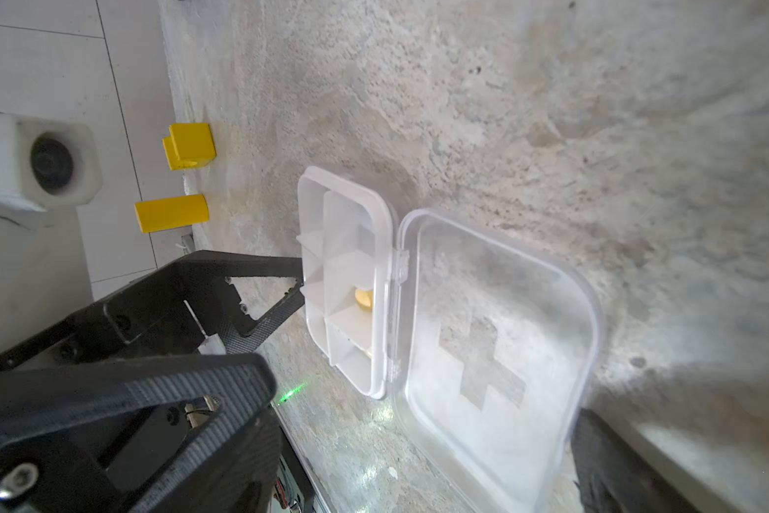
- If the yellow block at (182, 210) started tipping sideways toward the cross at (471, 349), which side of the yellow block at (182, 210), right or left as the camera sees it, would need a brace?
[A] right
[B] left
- A
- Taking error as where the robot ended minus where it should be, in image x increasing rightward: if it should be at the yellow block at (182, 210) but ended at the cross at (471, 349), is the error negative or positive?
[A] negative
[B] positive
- B
